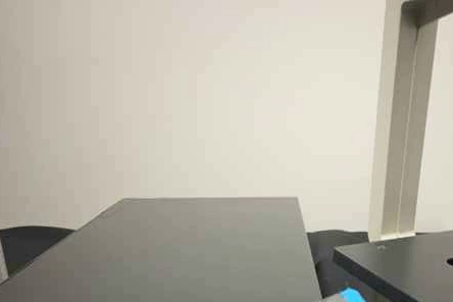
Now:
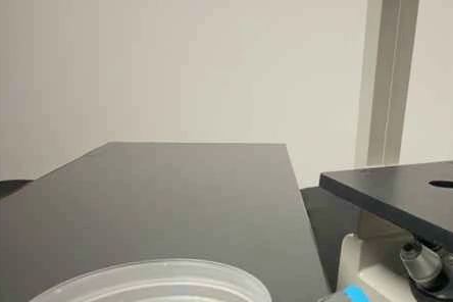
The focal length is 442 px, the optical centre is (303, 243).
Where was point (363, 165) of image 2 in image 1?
[378, 235]
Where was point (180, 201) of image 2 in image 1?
[191, 277]
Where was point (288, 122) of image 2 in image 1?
[300, 167]
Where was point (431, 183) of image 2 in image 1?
[449, 261]
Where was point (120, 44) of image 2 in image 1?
[137, 95]
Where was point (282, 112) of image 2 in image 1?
[294, 157]
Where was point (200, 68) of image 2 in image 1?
[214, 117]
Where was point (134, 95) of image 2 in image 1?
[149, 143]
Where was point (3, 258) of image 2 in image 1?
out of view
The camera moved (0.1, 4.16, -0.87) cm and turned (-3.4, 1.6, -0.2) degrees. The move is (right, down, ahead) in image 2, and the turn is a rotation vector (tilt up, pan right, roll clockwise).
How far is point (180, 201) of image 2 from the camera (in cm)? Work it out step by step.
Same point in image 1: (191, 277)
Lens distortion: small
With the camera's turn undone = (191, 277) rotated by (3.4, -1.6, 0.2) degrees = (178, 250)
Disparity in y = 250 - 201 = 49 px
Pixels from centre = 250 - 243 = 7 px
Depth = (focal length * move down - pixels from centre * move ahead) / disparity = (442 * 4.16 - 7 * (-0.87)) / 49 = (1838.72 - (-6.09)) / 49 = 1844.81 / 49 = 37.6 cm
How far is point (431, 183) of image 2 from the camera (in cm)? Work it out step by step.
Same point in image 1: (449, 261)
Lens distortion: small
With the camera's turn undone = (449, 261) rotated by (3.4, -1.6, 0.2) degrees = (435, 235)
Disparity in y = 235 - 183 = 52 px
Pixels from centre = 235 - 243 = -8 px
Depth = (focal length * move down - pixels from centre * move ahead) / disparity = (442 * 4.16 - (-8) * (-0.87)) / 52 = (1838.72 - 6.96) / 52 = 1831.76 / 52 = 35.2 cm
